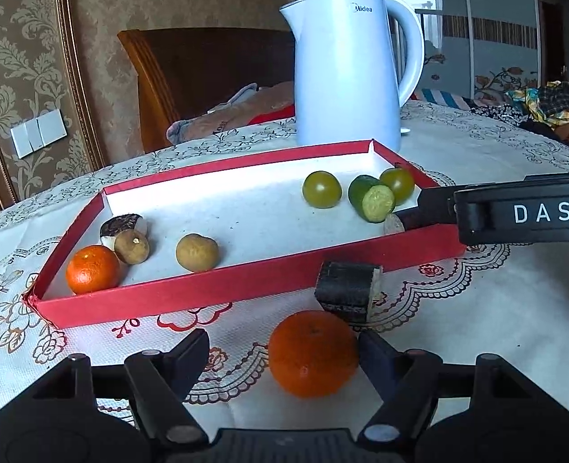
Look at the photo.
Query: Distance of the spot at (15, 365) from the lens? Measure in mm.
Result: 168
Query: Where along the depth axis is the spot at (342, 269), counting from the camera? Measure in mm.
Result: 182
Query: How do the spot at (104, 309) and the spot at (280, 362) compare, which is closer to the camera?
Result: spot at (280, 362)
